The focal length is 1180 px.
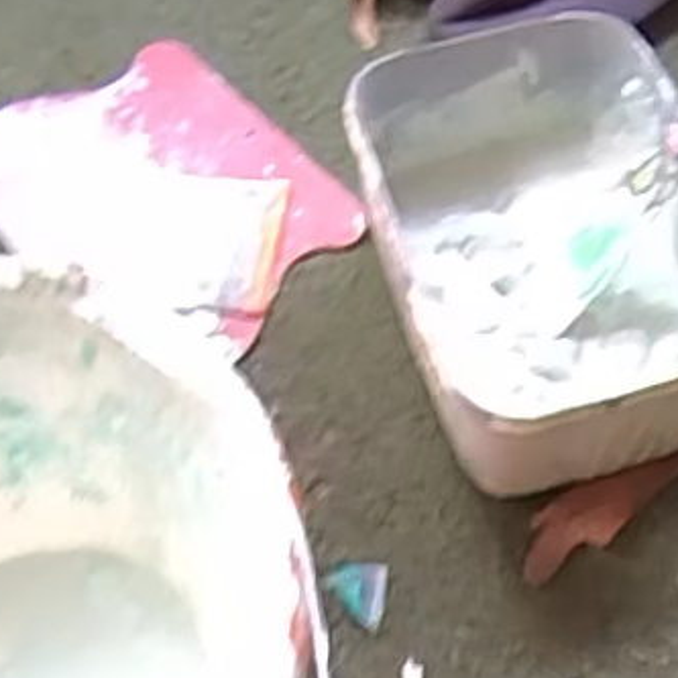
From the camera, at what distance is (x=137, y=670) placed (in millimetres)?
452

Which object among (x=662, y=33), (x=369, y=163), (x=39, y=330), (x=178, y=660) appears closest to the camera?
(x=39, y=330)

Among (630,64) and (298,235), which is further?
(298,235)

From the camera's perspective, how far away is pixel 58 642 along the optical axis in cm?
47.5

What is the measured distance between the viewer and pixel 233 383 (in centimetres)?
36.4

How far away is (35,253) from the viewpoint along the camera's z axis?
571 mm

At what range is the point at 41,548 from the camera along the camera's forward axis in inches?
19.65

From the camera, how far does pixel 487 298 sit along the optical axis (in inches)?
21.20

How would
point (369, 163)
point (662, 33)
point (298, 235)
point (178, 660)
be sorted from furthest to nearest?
point (662, 33), point (298, 235), point (369, 163), point (178, 660)

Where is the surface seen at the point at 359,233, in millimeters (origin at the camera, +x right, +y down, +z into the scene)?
(10, -52, 578)

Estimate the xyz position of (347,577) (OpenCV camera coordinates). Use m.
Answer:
(0.003, 0.097, 0.485)

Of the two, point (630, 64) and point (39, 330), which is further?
point (630, 64)

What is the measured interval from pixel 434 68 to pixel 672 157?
118mm

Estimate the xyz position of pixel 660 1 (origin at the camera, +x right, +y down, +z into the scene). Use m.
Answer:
(0.186, -0.195, 0.671)

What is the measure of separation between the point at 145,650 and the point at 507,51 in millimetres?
306

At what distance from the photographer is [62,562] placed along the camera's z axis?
1.630 feet

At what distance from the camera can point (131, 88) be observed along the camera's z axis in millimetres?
639

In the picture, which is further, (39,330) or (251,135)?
(251,135)

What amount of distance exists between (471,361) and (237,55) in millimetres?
242

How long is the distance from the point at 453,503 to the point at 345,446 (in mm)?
53

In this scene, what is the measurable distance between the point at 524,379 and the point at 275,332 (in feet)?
0.387

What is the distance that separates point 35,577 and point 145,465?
105 mm

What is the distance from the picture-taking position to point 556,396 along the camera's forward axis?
50.6 cm
